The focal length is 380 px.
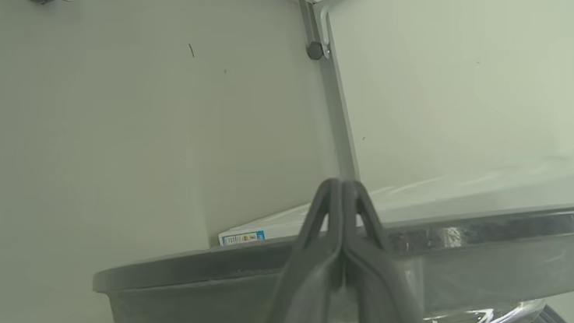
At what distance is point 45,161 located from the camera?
1.903 ft

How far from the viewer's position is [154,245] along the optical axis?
68.9 cm

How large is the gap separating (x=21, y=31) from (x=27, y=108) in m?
0.123

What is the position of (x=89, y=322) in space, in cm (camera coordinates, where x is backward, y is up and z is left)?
(-56.6, -22.4, 27.2)

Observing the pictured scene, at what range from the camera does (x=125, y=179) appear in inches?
26.93

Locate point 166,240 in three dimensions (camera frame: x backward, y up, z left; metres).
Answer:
(-0.706, -0.140, 0.209)

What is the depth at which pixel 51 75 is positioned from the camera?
0.622 m

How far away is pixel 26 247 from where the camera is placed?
528 millimetres

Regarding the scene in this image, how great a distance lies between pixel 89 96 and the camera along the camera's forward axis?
0.670 meters

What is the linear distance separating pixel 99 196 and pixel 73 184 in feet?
0.142

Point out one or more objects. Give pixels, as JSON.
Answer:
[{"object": "door", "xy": [538, 240]}]

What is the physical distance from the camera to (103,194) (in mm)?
641

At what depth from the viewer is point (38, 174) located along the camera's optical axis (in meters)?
0.568
